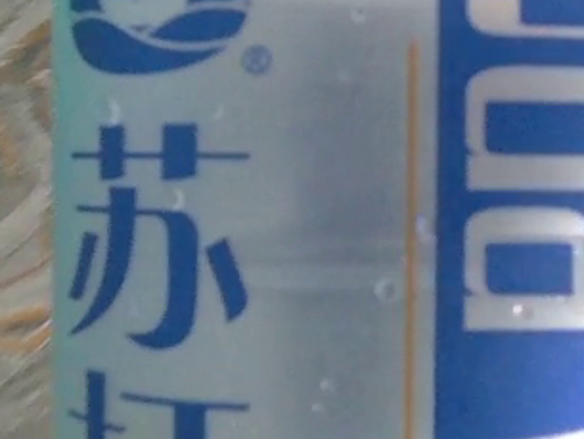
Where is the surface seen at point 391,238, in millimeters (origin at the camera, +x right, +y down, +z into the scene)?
(7, 1, 49)

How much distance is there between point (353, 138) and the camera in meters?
0.05

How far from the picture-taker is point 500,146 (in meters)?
0.05

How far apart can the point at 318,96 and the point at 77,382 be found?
0.03 metres

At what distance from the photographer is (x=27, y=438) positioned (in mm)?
134

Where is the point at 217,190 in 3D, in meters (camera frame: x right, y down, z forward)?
(-0.005, -0.002, 0.052)

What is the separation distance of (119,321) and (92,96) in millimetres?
16

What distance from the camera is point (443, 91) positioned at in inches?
1.91

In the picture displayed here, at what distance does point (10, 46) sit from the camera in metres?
0.13

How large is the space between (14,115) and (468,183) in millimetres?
104

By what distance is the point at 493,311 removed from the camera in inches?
1.91

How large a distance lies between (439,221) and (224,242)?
0.01m

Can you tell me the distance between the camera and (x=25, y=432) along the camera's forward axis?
134 mm

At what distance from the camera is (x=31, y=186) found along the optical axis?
5.24 inches

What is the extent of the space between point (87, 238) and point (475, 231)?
0.03 meters

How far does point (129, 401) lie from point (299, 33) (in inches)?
1.10

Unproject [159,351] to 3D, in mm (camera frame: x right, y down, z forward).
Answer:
(-9, 9, 54)

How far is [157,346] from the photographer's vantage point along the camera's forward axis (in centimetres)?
5.4
